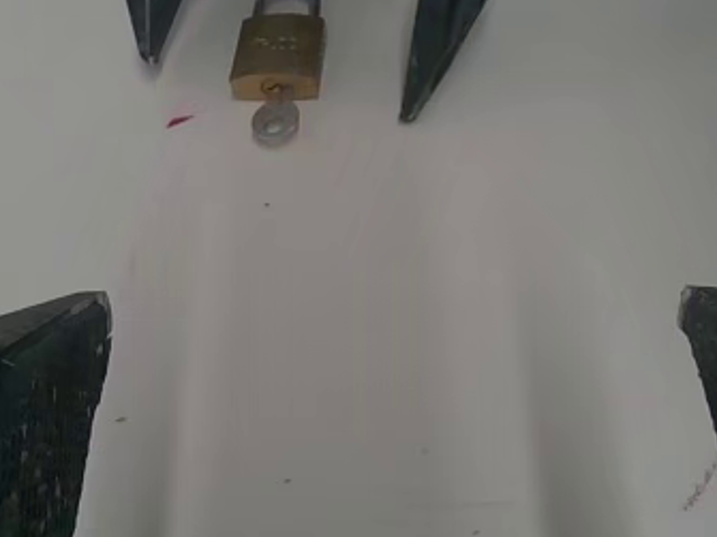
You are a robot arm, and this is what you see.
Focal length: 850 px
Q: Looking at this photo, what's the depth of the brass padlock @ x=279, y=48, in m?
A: Maybe 0.216 m.
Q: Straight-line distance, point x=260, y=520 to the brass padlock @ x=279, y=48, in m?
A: Approximately 0.118 m.
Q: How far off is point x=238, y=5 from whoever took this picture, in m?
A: It's roughly 0.235 m from the lens.
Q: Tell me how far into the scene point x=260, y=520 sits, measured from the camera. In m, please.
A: Looks like 0.162 m.
